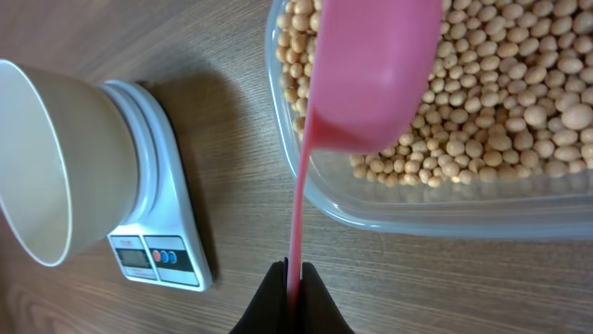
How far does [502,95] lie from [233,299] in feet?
0.88

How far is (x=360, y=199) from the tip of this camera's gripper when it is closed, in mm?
48

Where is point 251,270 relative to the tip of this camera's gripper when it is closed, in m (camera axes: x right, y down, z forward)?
(-0.037, 0.057, 0.171)

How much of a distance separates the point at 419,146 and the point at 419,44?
53 mm

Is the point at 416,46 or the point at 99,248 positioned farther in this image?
the point at 99,248

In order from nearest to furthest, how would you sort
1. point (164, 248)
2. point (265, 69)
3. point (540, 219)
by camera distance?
point (540, 219) < point (265, 69) < point (164, 248)

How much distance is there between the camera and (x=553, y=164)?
0.11 meters

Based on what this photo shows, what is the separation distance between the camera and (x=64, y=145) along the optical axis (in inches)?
7.73

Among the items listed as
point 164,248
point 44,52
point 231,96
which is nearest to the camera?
point 231,96

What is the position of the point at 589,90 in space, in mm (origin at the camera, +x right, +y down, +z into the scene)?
(106, -27, 107)

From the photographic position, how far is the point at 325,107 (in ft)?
0.34

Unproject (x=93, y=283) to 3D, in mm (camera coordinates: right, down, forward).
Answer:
(-311, 181, 461)

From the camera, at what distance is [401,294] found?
0.20 m

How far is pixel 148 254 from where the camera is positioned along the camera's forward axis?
0.32 meters

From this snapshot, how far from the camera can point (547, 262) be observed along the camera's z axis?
151mm

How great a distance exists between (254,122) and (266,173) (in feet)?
0.14

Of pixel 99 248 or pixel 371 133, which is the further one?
pixel 99 248

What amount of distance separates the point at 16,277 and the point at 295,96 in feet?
2.99

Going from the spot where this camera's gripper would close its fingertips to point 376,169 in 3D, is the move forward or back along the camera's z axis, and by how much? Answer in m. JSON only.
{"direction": "forward", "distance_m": 0.052}

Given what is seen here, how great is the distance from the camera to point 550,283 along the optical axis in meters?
0.15

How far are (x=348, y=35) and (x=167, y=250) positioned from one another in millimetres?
277

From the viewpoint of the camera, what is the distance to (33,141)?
0.30 metres

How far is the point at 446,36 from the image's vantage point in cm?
13.1

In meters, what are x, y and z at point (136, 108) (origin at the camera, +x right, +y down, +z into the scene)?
(-0.139, -0.052, 0.264)

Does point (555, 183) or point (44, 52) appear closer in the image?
point (555, 183)

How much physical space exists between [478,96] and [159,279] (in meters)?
0.34

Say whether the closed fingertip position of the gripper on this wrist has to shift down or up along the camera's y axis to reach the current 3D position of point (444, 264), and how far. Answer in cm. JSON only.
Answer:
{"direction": "down", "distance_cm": 2.4}
